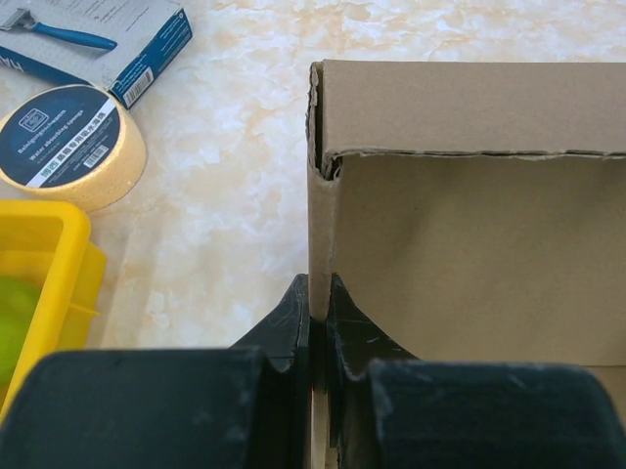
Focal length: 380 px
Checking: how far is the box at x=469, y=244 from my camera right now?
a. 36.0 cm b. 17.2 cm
b
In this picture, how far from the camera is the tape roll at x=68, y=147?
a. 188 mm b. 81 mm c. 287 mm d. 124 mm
c
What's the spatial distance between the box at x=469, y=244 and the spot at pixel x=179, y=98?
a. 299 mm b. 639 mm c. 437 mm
a
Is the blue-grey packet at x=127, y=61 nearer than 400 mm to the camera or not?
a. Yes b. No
a
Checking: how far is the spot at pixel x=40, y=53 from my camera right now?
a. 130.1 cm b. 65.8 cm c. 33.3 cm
c
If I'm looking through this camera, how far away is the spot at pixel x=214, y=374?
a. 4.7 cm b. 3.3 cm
b
